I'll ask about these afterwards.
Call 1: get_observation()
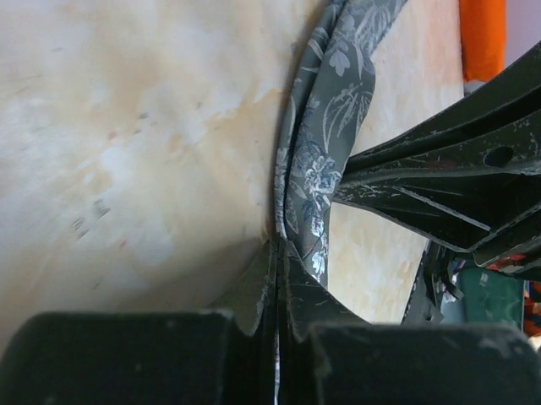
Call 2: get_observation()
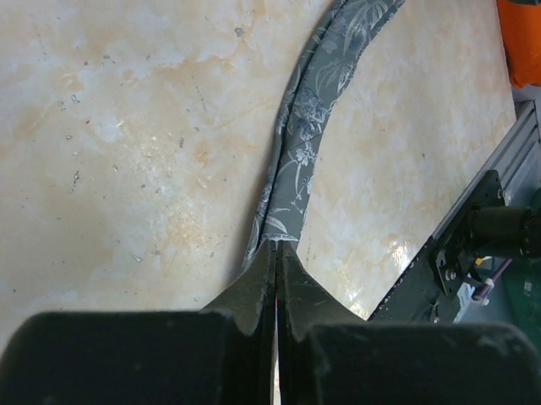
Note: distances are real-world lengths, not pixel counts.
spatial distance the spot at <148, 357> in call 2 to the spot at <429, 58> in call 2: 44.0 centimeters.
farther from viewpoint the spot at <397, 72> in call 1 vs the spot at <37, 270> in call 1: The spot at <397, 72> in call 1.
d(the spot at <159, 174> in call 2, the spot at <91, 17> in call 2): 8.6 centimeters.
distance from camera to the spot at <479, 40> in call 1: 50.9 centimeters.
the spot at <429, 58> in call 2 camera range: 39.3 centimeters.
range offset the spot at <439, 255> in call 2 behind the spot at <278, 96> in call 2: 13.5 centimeters.
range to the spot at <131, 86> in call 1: 10.0 centimeters.
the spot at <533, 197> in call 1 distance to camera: 13.8 centimeters.
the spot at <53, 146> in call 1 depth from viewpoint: 8.4 centimeters.
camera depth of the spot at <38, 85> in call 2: 17.0 centimeters.
